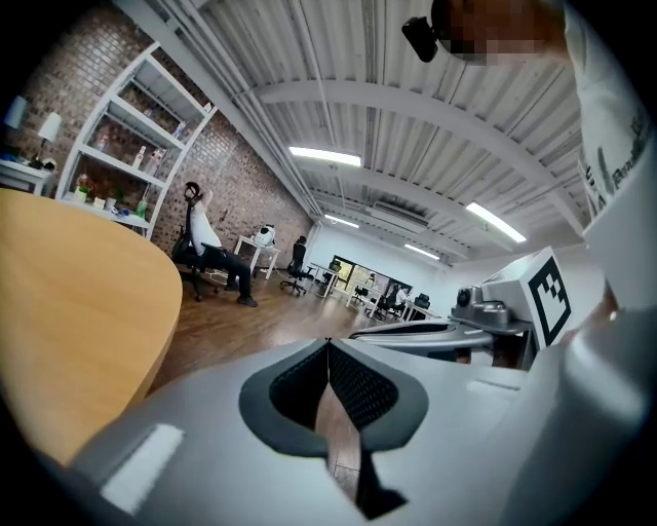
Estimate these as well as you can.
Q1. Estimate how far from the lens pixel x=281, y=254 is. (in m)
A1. Around 5.06 m

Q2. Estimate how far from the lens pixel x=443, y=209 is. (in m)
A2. Around 2.41 m

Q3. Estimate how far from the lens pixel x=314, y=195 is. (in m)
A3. Around 4.51 m

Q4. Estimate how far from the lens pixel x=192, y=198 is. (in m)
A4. Around 1.29 m

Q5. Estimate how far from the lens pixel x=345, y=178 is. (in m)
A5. Around 2.89 m

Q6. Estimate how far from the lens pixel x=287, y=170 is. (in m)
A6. Around 3.23 m

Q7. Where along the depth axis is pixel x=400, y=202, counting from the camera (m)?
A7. Around 3.43 m

